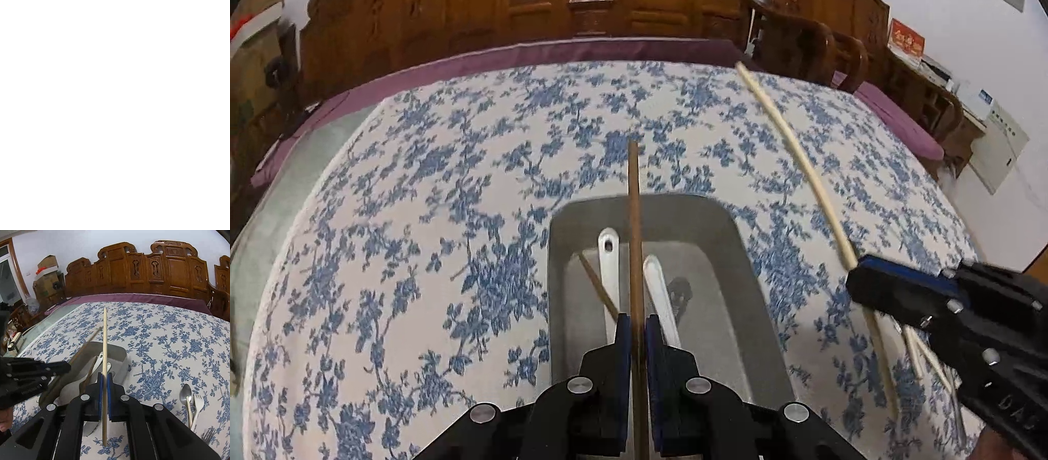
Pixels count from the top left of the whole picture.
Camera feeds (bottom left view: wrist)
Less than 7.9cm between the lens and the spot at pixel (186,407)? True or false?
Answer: False
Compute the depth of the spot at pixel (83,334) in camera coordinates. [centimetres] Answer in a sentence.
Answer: I'd say 42.3cm.
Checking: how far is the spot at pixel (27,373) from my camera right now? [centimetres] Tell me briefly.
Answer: Close to 10.3cm.
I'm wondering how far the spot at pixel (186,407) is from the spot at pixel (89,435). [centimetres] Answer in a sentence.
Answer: It's about 20.0cm.
